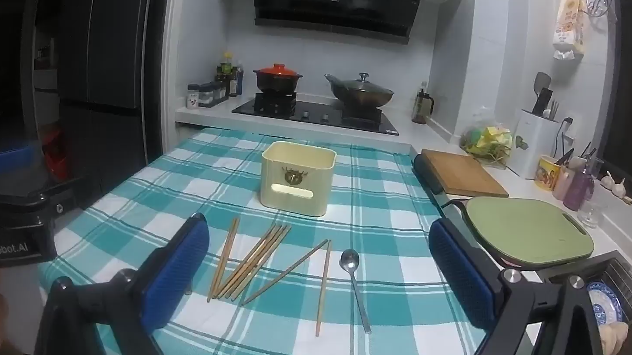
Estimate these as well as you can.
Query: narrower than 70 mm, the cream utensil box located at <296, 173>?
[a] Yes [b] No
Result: [b]
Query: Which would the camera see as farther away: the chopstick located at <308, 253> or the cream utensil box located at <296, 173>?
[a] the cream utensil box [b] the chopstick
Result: [a]
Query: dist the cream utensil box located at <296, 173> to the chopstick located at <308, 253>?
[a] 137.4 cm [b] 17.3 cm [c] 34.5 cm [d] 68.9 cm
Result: [b]
